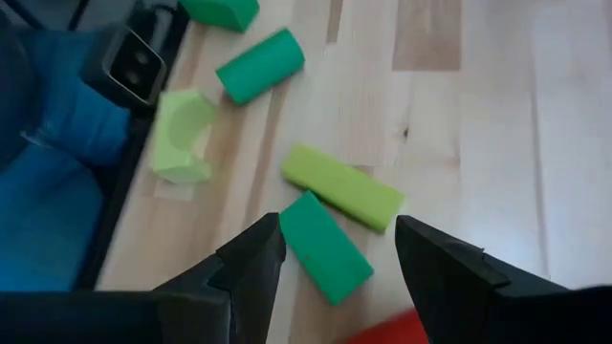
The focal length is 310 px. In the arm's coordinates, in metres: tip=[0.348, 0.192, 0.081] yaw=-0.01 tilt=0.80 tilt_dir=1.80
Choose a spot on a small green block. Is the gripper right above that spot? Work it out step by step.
Small green block: at (335, 263)
Going straight down, the gripper lands at: (359, 256)
Gap right in the image ~ -0.013 m
Gap up in the image ~ -0.003 m
Image right, in the arm's axes = (cos(yaw), sin(yaw)) = (cos(-0.01), sin(-0.01)) = (1.000, -0.010)
Image up, in the arm's axes = (-sin(yaw), cos(yaw)) = (0.010, 1.000)
Move = gap right * image right + gap up * image up = -0.013 * (1.000, -0.010) + (-0.003) * (0.010, 1.000) = (-0.013, -0.003) m
Target = tip + move = (0.348, 0.192) + (-0.013, -0.003) = (0.335, 0.189) m
Distance to move = sqrt((-0.013)**2 + (-0.003)**2) = 0.013 m
Lined up (within 0.02 m)? 0.013 < 0.02, so yes
